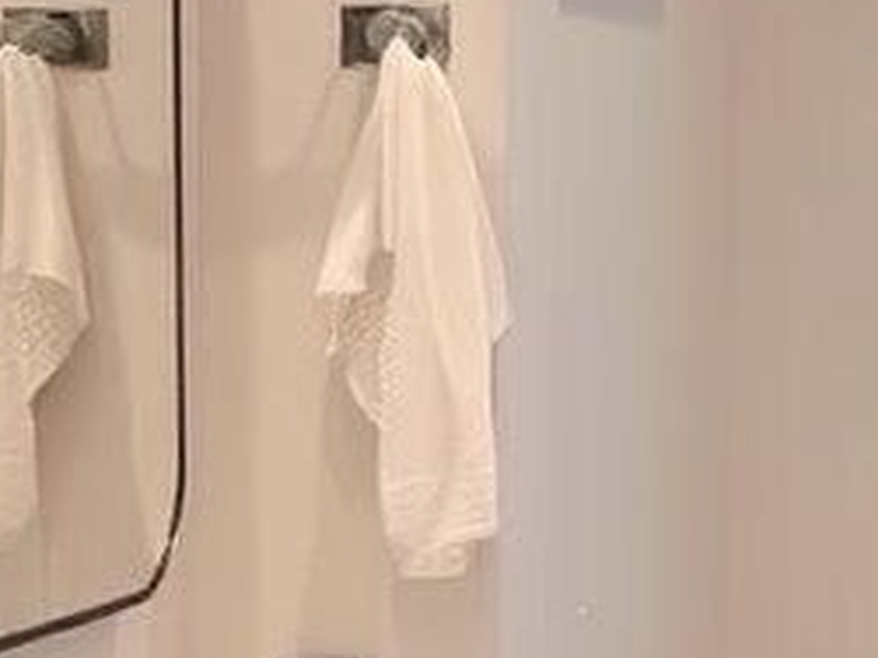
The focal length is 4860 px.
<question>Could you tell me whether the hand towel on hook at pixel 421,316 would fit into a gap 0.2 meters wide?</question>
<answer>Yes.</answer>
<question>How far away does the hand towel on hook at pixel 421,316 sit from the point where this was shot? Report lengths in meters. A rough figure will do.</question>
<answer>3.5</answer>
